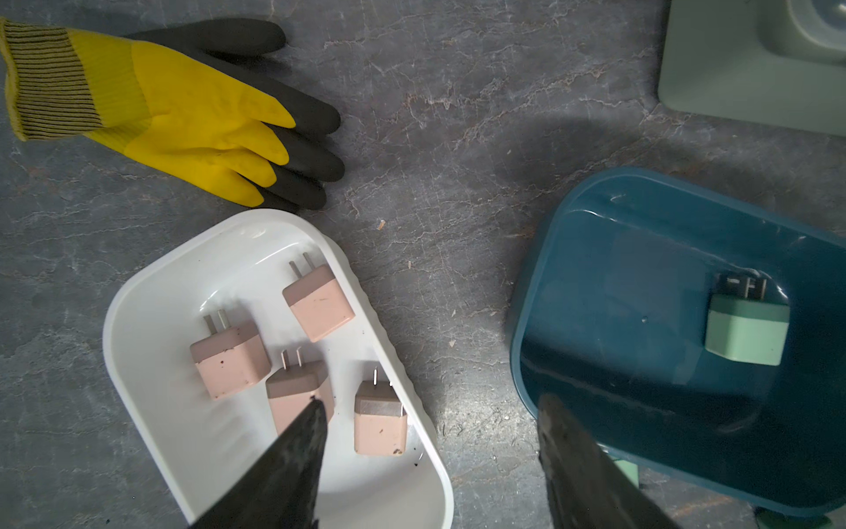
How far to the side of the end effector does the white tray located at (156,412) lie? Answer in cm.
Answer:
left 18.2 centimeters
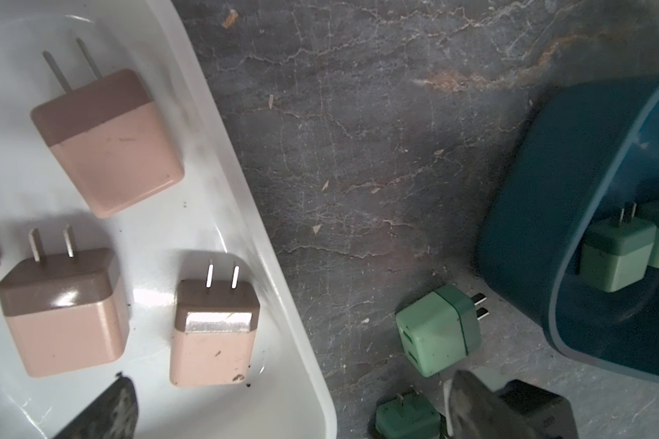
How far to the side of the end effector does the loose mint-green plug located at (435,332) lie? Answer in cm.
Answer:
right 9.7 centimeters
